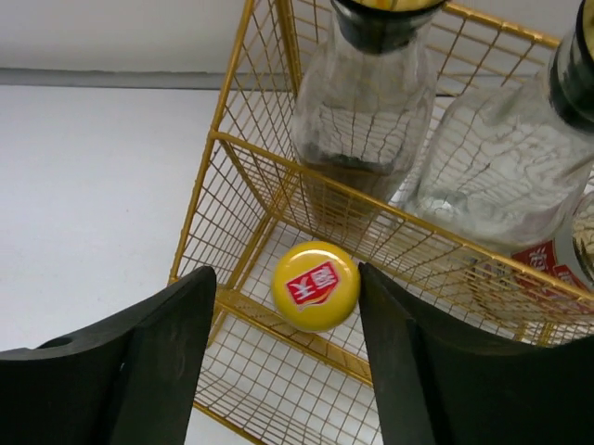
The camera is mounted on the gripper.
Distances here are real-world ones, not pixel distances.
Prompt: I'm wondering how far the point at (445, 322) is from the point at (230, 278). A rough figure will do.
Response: roughly 280 mm

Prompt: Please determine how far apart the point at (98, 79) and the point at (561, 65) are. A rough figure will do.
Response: roughly 476 mm

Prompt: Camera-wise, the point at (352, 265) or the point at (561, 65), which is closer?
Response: the point at (561, 65)

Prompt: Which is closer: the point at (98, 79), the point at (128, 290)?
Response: the point at (128, 290)

